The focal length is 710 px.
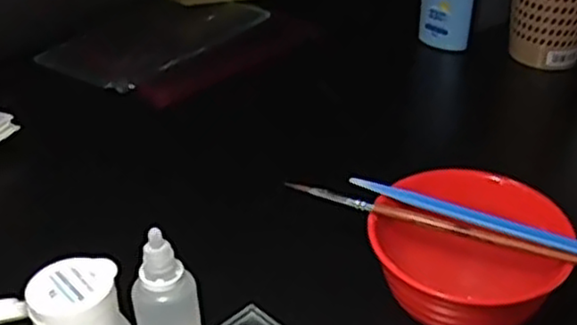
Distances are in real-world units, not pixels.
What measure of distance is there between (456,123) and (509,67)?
85 millimetres

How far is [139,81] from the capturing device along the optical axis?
597mm

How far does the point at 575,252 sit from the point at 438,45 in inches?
14.55

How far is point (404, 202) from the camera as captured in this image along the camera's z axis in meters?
0.397

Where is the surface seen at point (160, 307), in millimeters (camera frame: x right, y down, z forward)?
(-62, 71, 363)

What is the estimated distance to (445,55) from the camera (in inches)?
27.20

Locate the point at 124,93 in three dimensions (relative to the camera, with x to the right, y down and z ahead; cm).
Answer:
(-13.0, -5.6, 59.9)

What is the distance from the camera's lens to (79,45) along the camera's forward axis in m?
0.640

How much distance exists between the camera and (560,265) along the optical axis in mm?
350

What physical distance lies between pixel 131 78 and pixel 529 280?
1.213ft

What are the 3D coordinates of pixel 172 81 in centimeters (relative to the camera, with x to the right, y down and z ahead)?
(-9.5, -6.8, 61.7)

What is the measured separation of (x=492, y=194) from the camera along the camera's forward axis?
411 mm

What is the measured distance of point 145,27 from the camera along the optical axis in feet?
2.392

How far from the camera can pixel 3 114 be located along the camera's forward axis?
542mm

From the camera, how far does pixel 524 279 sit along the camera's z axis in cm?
35.7

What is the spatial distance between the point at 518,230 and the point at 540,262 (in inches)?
0.86

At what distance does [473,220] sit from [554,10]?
0.320 metres
